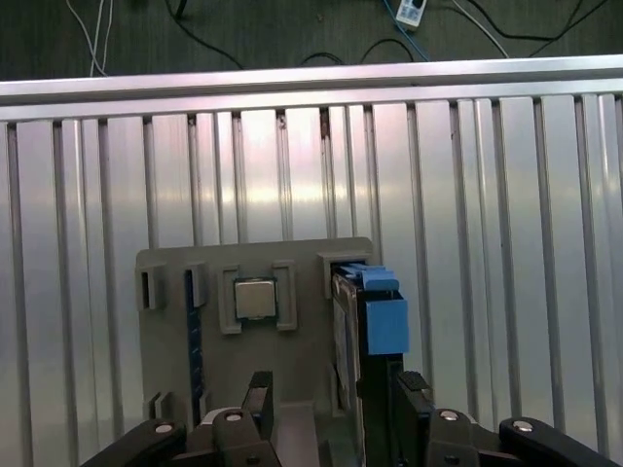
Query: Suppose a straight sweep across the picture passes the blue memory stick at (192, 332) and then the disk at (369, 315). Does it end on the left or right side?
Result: right
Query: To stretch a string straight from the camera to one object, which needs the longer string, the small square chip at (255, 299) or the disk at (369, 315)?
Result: the small square chip
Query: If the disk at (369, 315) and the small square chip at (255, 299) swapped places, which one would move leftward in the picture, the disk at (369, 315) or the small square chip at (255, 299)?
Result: the disk
